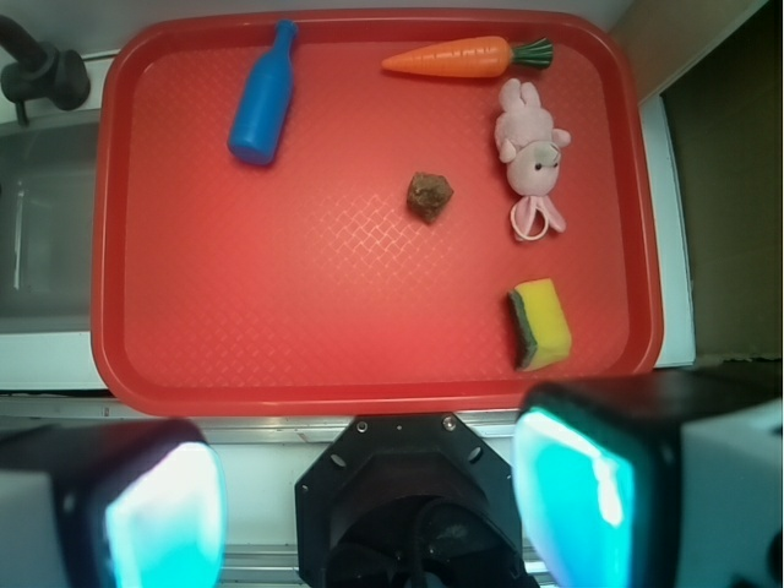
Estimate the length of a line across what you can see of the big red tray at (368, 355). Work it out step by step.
Real span ≈ 41.1 cm
Edge pixels: (94, 216), (651, 208)
Span in the image = √((651 − 94)² + (216 − 208)²) = 557 px
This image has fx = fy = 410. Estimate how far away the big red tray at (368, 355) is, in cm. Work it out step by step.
Distance from the camera = focal length × real span / span in the image = 410 × 41.1 / 557 = 30.3 cm
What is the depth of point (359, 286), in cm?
29.3
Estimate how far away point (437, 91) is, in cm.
30.8
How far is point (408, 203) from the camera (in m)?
0.30
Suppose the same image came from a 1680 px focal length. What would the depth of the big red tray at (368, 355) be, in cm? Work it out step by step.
Distance from the camera = focal length × real span / span in the image = 1680 × 41.1 / 557 = 124.0 cm
